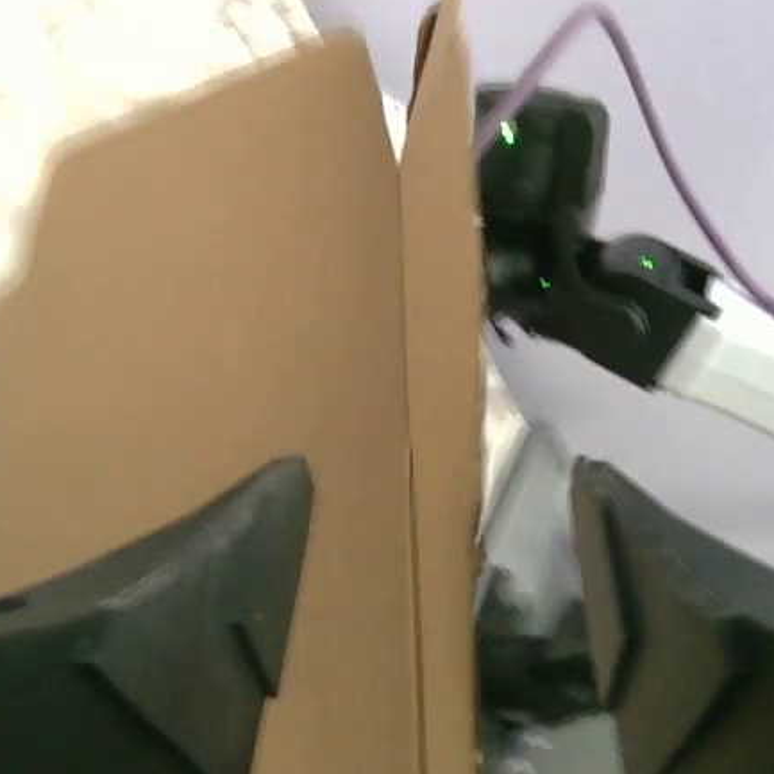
the cardboard at column 245, row 292 lateral offset from the gripper axis (inches):
2.8 left
jaw tips to the cardboard at column 245, row 292 forward along the approach axis (inches):
3.7
